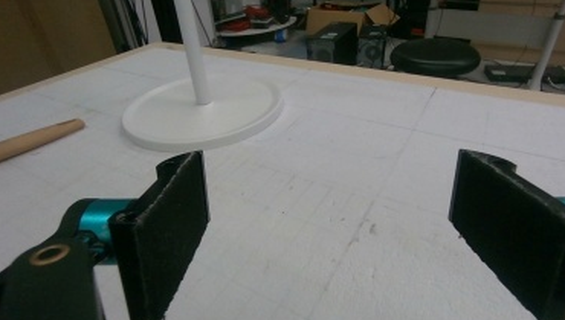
camera depth of point (548, 84)	1.88 m
point (170, 25) behind point (388, 206) (depth)	1.19 m
point (234, 19) distance from lens	3.09 m
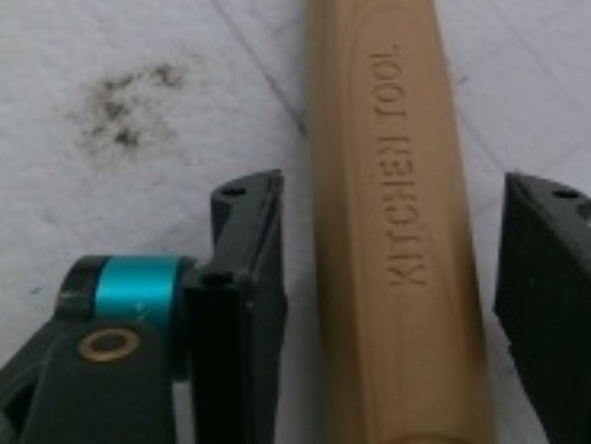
camera depth of point (84, 305)	0.08 m
point (503, 59) behind point (407, 372) (depth)	0.05 m
point (563, 145) distance from lens	0.12 m
